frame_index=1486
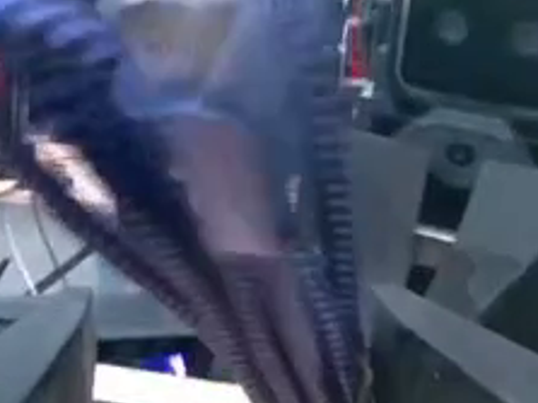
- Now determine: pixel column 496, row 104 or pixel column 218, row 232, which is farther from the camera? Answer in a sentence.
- Ranking pixel column 496, row 104 and pixel column 218, row 232 by depth, the farther comes out as pixel column 496, row 104.
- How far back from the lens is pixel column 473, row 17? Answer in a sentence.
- Pixel column 473, row 17 has a depth from the camera of 8.0 inches.
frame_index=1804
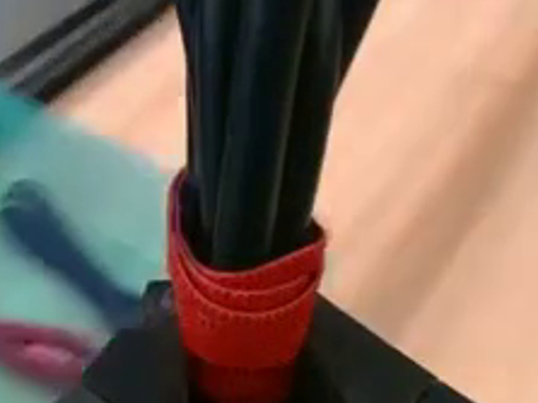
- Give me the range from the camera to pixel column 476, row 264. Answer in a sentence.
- The distance between the lens and pixel column 476, row 264 is 17.3 inches.
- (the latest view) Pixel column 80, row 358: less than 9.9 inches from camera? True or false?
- False.
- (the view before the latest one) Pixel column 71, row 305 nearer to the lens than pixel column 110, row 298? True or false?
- True.
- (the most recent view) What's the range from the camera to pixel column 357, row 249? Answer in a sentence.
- Pixel column 357, row 249 has a depth from the camera of 17.4 inches.
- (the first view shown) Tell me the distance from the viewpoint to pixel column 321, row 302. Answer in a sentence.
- The range from the camera to pixel column 321, row 302 is 4.0 inches.
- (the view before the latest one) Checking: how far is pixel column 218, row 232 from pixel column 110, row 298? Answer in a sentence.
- The real-world distance between pixel column 218, row 232 and pixel column 110, row 298 is approximately 60.5 inches.
